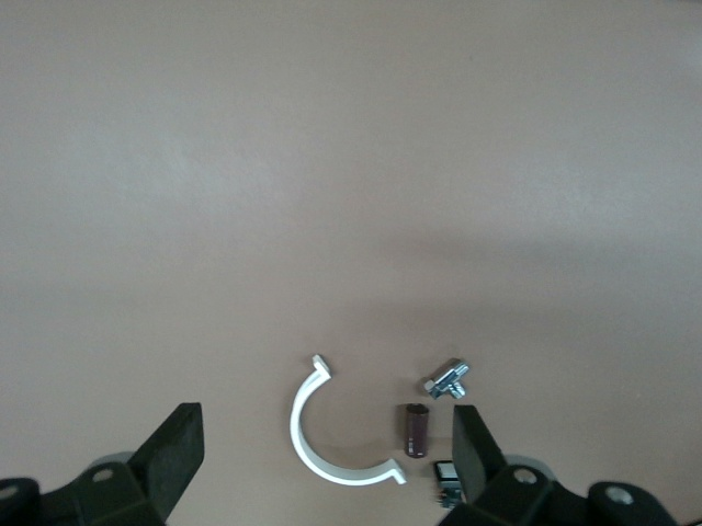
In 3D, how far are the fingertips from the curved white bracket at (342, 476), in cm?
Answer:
43.1 centimeters.
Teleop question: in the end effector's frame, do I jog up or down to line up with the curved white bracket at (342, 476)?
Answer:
Down.
